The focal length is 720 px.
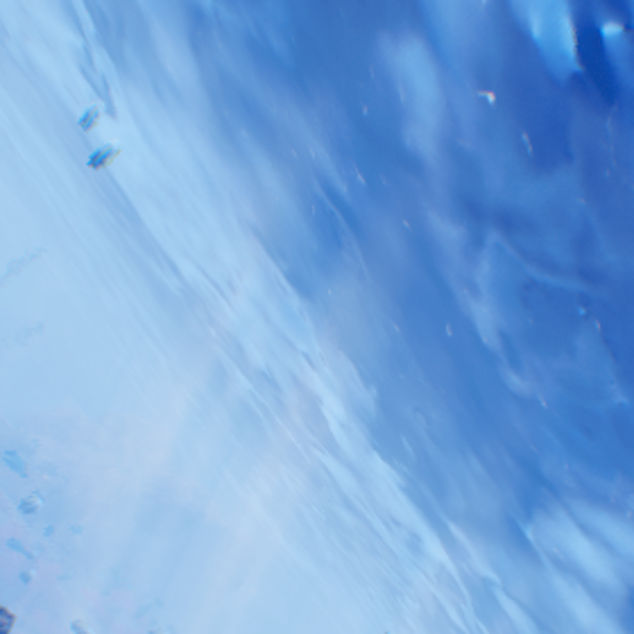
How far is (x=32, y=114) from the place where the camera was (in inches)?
1331

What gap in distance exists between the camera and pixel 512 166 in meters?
10.1

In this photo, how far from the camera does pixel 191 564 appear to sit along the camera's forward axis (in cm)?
4442

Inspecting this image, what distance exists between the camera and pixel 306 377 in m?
23.4

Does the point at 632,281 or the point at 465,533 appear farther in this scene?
the point at 465,533

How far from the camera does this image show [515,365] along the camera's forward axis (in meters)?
12.6

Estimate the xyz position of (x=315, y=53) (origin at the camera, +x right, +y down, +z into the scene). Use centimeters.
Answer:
(1, -392, 1257)

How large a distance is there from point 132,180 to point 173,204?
10.3 feet

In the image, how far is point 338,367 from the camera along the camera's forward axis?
20365 mm

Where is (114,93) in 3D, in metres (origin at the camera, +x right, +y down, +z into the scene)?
(-5.68, -5.94, 22.54)

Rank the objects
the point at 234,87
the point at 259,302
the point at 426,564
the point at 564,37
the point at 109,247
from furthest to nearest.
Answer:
the point at 109,247 > the point at 426,564 > the point at 259,302 > the point at 234,87 > the point at 564,37

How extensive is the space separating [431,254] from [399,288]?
1796 mm

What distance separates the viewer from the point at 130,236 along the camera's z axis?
32.7 meters

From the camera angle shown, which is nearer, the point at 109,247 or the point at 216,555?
the point at 109,247

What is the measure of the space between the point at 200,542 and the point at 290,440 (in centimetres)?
1742

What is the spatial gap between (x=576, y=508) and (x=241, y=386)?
20909 millimetres

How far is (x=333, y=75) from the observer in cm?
1248

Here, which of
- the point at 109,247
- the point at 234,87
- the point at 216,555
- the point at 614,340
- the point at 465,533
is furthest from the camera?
the point at 216,555

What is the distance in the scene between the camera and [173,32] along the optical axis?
16700 millimetres

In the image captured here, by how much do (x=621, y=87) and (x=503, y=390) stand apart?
21.4 feet

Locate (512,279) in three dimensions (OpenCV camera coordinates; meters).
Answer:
(3.00, -0.46, 11.37)

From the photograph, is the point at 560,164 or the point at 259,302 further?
the point at 259,302

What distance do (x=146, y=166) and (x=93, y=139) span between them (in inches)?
176
